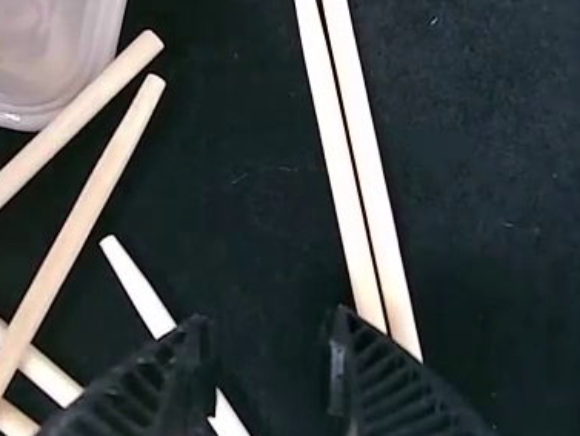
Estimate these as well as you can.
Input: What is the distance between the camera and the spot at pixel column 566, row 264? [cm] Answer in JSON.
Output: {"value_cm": 16.3}
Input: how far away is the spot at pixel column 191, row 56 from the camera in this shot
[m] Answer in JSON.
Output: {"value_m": 0.167}
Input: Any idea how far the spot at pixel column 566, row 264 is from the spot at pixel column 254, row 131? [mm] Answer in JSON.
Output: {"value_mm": 78}
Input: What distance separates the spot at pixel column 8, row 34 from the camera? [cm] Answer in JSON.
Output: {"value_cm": 12.4}
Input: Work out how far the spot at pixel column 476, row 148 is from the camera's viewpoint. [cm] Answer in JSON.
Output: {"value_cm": 16.6}
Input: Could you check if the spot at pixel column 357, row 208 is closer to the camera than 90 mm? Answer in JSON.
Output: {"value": false}
